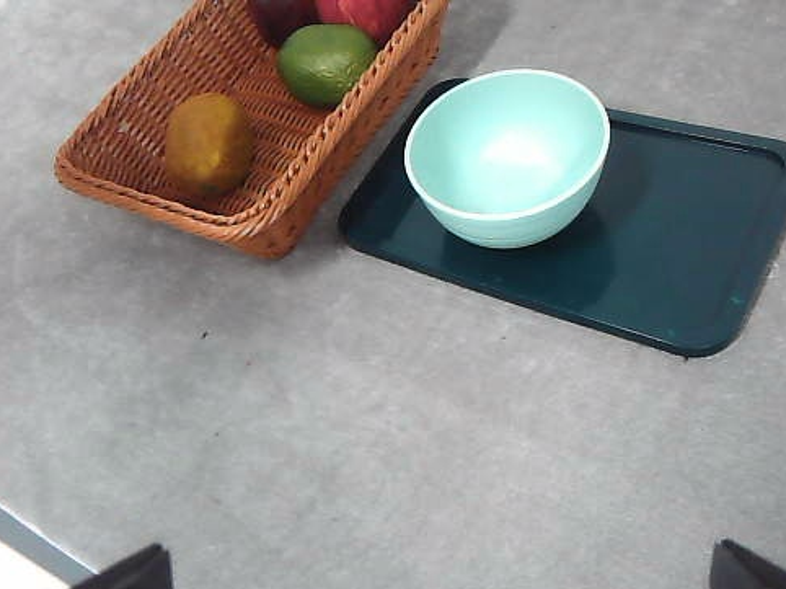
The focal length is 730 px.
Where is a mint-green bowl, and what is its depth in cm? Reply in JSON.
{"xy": [507, 155], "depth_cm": 47.7}
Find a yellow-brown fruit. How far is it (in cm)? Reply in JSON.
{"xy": [211, 142], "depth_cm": 49.2}
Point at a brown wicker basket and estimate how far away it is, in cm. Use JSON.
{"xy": [152, 172], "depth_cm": 55.0}
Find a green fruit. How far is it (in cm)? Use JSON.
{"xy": [326, 62], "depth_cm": 50.8}
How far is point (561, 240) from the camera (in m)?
0.458
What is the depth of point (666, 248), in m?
0.438
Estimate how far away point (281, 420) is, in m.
0.435
